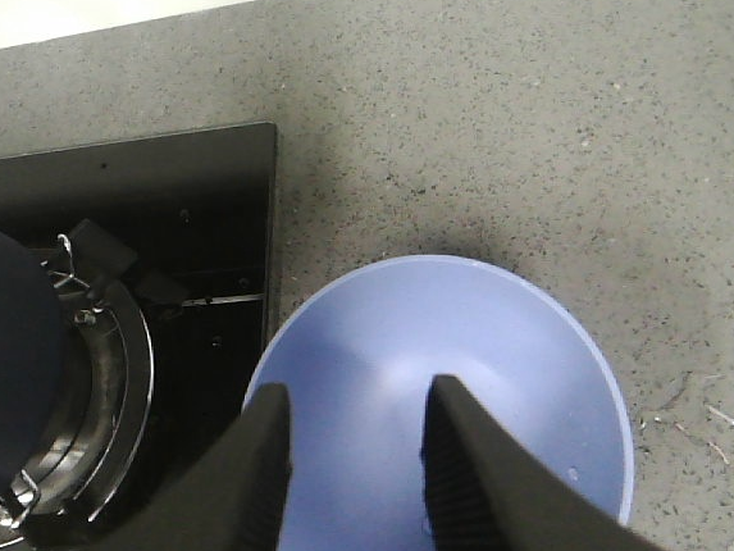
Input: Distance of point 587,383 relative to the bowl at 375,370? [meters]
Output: It's about 0.102 meters.
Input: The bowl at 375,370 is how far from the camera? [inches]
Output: Approximately 12.3 inches.
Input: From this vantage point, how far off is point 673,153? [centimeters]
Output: Its depth is about 33.8 centimeters.
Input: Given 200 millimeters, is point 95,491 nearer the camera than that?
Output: No.
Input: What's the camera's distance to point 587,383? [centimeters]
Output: The camera is 25.5 centimeters from point 587,383.
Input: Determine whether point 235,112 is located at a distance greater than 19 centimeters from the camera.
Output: Yes.
